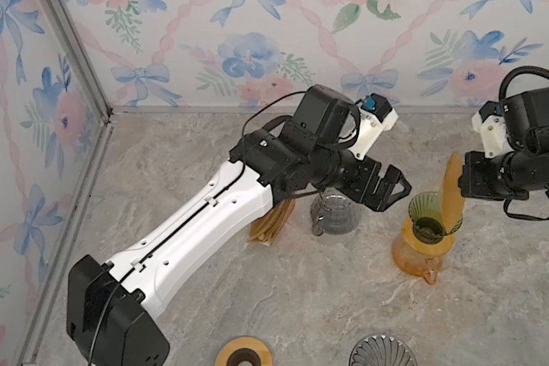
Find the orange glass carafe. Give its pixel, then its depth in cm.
(417, 259), 88.2 cm
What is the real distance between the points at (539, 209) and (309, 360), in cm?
60.3
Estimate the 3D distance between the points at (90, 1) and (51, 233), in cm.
51.4
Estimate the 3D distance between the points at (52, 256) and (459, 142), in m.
0.976
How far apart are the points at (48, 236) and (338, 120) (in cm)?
76.1
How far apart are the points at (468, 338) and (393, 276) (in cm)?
17.4
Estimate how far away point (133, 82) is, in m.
1.225
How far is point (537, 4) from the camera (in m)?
1.060
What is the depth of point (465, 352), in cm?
86.1
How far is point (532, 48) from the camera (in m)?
1.144
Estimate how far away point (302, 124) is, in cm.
58.9
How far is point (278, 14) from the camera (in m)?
1.076
